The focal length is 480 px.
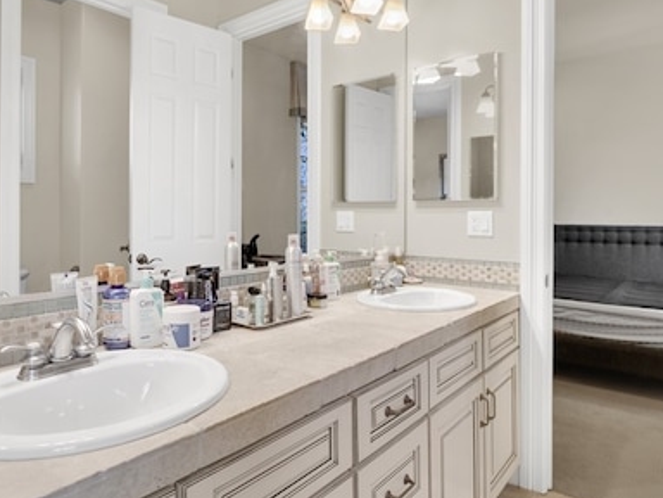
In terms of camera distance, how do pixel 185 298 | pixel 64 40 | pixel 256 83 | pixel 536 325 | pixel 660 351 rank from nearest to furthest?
1. pixel 64 40
2. pixel 185 298
3. pixel 256 83
4. pixel 536 325
5. pixel 660 351

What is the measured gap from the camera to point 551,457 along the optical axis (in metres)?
2.22

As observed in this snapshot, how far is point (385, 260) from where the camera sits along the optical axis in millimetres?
2162

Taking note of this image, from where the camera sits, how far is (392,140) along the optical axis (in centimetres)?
229

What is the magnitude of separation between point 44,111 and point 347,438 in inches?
38.5

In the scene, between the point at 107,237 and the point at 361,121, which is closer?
the point at 107,237

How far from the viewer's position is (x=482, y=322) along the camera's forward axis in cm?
172

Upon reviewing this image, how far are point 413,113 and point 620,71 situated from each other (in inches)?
135

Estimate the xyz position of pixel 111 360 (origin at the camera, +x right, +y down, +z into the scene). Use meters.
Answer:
(-0.46, 0.23, 0.99)

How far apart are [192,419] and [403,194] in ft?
5.67

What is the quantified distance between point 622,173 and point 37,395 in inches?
201

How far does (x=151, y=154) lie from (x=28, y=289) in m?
0.48

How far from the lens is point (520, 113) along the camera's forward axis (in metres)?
2.00

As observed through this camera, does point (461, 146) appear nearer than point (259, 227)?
No

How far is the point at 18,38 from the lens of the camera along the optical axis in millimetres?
965

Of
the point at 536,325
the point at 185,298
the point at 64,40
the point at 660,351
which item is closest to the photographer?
the point at 64,40

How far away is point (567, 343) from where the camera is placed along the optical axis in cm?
344

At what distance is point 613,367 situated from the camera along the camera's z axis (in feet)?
10.9

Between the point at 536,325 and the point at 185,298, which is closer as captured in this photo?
the point at 185,298

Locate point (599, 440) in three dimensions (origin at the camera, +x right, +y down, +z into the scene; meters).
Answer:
(1.34, 0.95, 2.63)

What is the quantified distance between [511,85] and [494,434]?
1.36 metres

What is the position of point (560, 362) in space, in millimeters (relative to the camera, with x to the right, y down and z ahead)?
(1591, 780, 3613)

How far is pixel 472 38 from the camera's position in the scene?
82.9 inches
